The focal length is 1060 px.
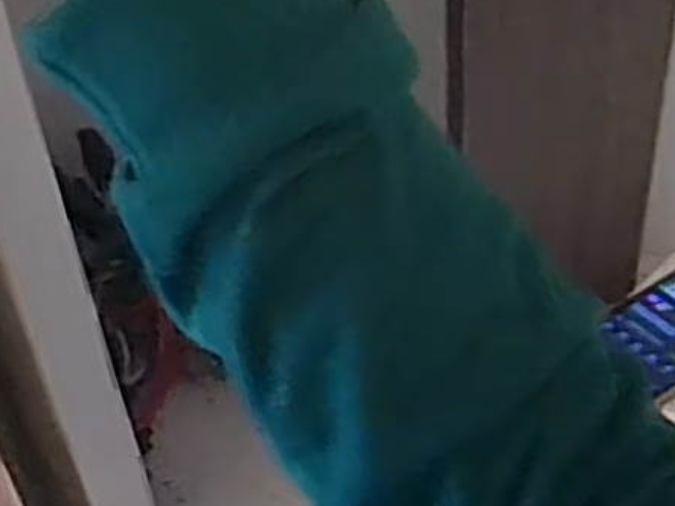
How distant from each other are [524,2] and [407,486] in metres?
0.383

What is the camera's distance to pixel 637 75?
675mm

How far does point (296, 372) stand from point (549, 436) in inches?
2.86

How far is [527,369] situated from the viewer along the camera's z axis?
29.3 cm

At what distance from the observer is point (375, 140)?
0.875 feet

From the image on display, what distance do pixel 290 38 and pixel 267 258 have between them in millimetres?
55

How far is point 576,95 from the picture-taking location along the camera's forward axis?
2.168 ft

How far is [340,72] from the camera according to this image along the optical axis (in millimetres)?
260

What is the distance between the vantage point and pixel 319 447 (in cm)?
29.9

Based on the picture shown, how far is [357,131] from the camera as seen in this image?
26.4cm

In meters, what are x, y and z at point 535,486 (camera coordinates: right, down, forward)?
(0.055, 0.065, 0.287)

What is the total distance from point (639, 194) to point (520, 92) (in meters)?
0.150

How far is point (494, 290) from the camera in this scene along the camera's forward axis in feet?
0.962

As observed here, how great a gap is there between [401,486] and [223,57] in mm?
127

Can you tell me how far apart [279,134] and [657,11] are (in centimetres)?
45.7

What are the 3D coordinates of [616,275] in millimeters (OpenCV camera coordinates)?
(197, 16, 742)

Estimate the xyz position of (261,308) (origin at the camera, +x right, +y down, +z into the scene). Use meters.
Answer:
(-0.020, 0.015, 0.283)

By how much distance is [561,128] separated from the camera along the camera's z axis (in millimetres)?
665
